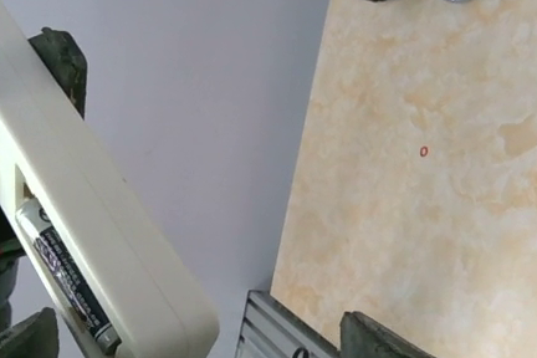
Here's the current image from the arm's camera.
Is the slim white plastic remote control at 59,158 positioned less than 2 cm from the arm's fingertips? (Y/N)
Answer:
N
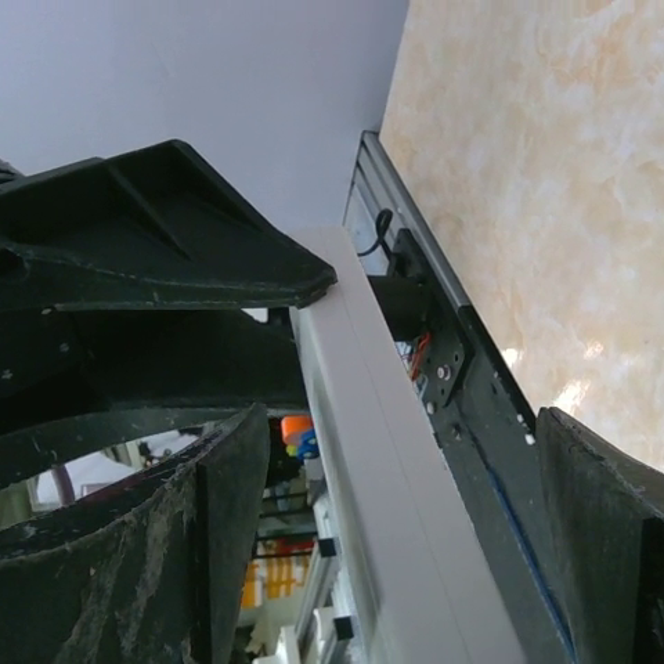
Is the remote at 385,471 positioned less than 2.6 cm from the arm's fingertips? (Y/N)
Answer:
N
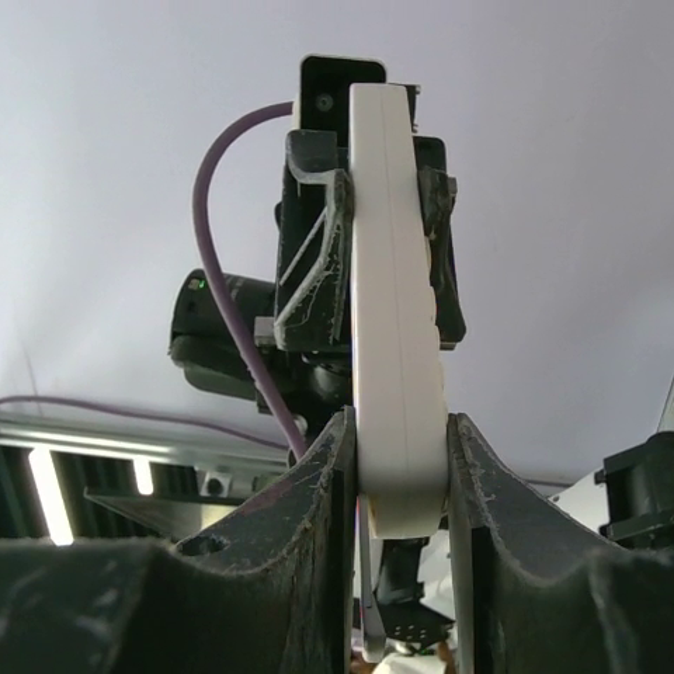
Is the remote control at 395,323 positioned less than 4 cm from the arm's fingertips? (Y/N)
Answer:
Y
